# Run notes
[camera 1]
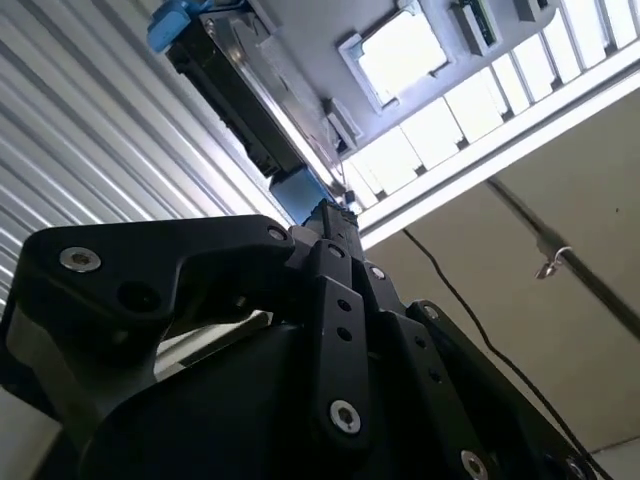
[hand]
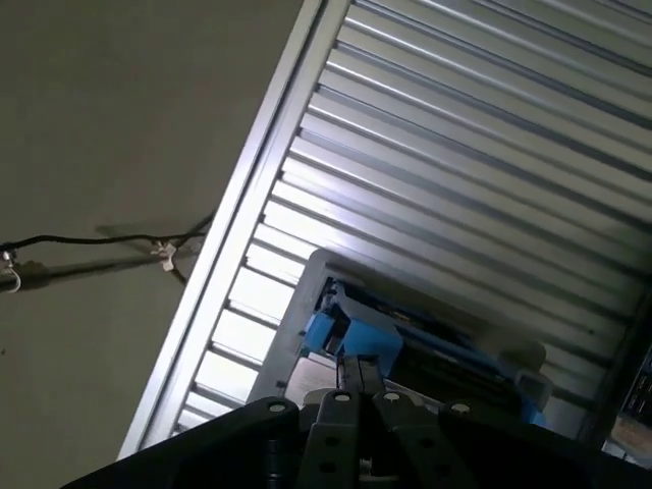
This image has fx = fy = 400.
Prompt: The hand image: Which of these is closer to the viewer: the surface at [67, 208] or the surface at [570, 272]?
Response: The surface at [570, 272]

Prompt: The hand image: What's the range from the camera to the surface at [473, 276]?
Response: Around 33.8 cm

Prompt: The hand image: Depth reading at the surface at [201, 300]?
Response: Around 34.3 cm

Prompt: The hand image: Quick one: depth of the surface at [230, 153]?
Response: Around 111.2 cm

